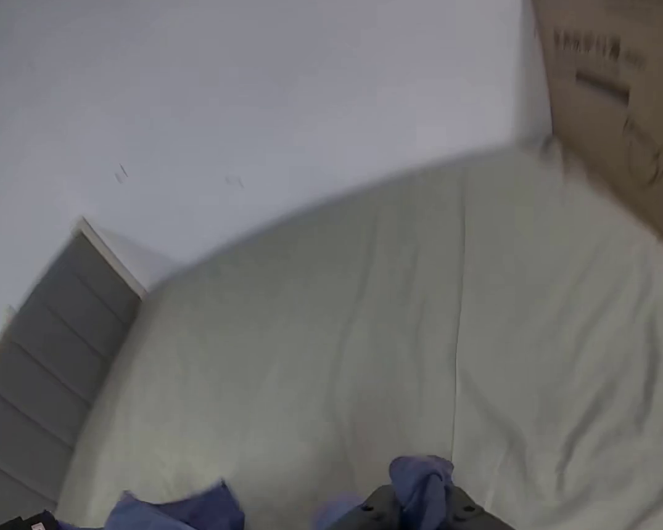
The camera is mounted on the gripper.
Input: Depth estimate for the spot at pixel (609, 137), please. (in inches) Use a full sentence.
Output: In this image, the depth of the spot at pixel (609, 137) is roughly 21.5 inches.
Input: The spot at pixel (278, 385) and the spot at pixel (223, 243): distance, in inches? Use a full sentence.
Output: Taking depth into account, the spot at pixel (278, 385) and the spot at pixel (223, 243) are 29.3 inches apart.
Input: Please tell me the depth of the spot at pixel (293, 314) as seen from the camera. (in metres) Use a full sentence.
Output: The distance from the camera to the spot at pixel (293, 314) is 0.682 metres.
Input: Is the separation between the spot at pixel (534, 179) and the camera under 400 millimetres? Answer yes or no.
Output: No.
